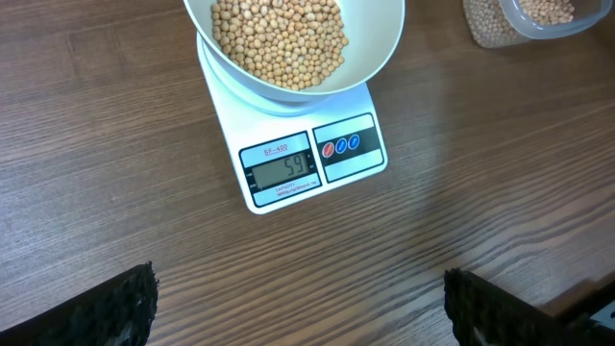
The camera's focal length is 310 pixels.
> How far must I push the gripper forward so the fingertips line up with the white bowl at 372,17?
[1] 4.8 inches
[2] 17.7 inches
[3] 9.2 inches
[3] 9.2 inches
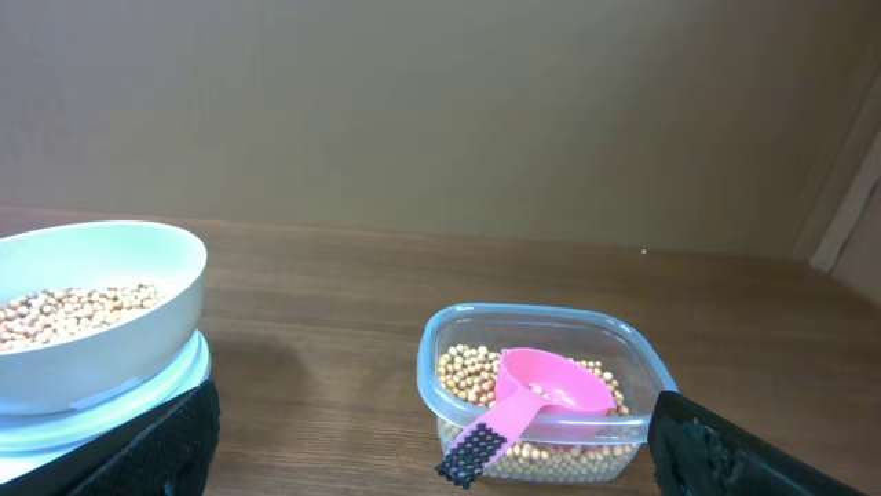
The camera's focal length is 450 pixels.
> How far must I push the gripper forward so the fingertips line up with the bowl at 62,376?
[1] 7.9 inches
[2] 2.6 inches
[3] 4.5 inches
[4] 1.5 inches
[3] 4.5 inches
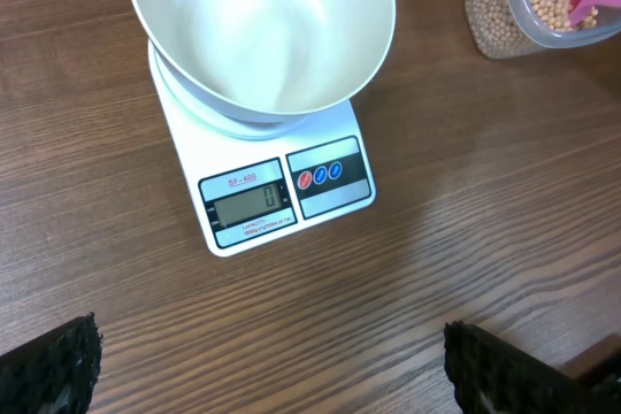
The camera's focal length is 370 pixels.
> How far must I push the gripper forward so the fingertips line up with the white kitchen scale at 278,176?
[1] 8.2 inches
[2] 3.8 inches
[1] 8.2 inches
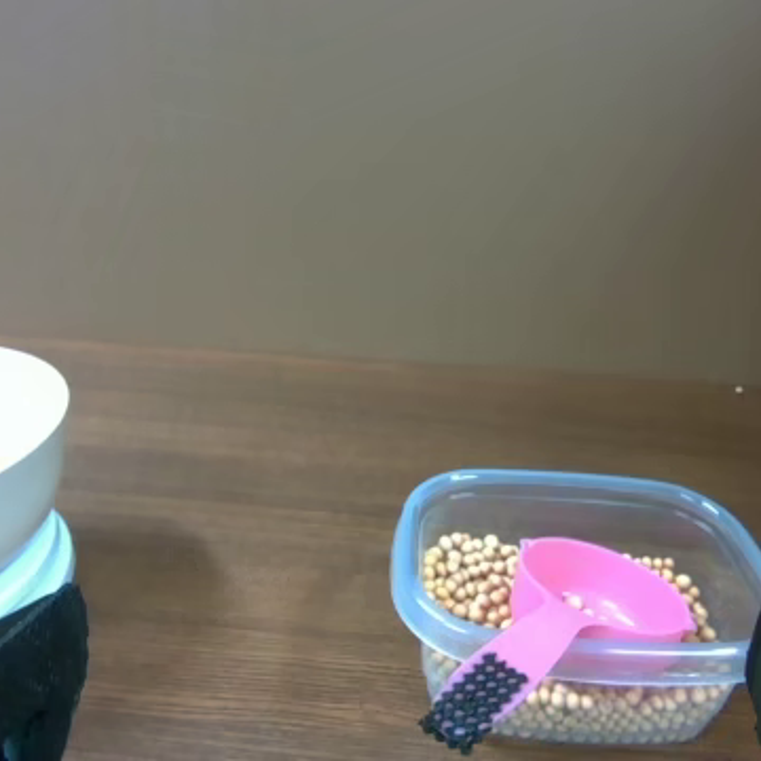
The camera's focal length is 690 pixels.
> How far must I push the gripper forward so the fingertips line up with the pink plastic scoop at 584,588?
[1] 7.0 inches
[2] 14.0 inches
[1] 7.0 inches
